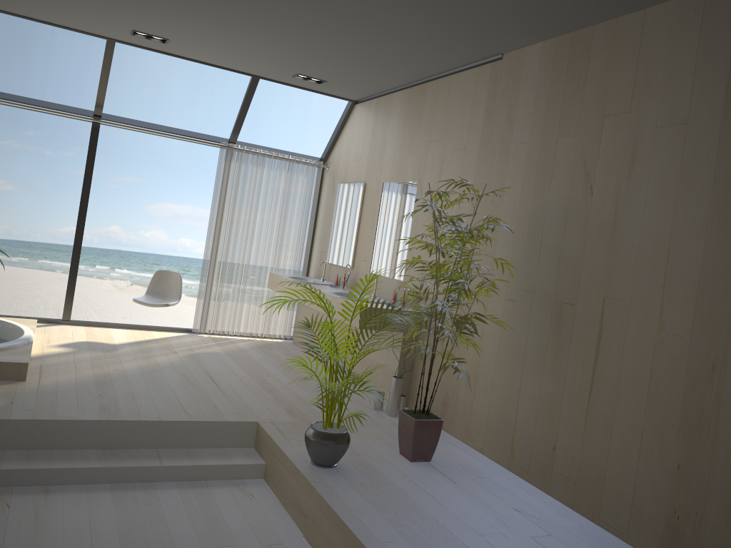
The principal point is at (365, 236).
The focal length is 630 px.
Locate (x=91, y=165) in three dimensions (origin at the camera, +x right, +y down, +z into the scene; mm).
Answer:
(-2757, -706, 6348)

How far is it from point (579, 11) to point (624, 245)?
4.49 ft

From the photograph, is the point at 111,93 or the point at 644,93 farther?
the point at 111,93

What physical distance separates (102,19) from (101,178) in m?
11.6

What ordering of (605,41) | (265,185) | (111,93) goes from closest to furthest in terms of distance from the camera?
(605,41), (265,185), (111,93)

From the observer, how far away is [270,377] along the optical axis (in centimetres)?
541

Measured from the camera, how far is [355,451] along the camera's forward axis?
3.84m

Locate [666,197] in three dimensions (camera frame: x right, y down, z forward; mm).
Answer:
(1507, -194, 3164)

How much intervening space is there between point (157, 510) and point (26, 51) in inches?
578

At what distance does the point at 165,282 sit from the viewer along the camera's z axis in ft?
21.1

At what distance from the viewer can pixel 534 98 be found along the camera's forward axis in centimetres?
418

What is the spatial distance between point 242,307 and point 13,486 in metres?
3.75

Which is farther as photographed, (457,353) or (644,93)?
(457,353)

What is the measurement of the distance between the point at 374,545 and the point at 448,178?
9.75ft

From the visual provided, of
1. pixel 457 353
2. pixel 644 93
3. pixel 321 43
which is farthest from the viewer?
pixel 321 43

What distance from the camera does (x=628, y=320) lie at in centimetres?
327

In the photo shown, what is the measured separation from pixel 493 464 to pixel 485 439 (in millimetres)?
209

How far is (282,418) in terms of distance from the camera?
428 centimetres

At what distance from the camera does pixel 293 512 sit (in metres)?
3.40

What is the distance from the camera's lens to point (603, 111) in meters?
3.62

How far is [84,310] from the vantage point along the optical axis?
15.9 meters

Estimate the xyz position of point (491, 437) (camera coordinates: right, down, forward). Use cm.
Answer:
(82, 131, 410)

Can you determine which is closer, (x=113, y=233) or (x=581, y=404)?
(x=581, y=404)
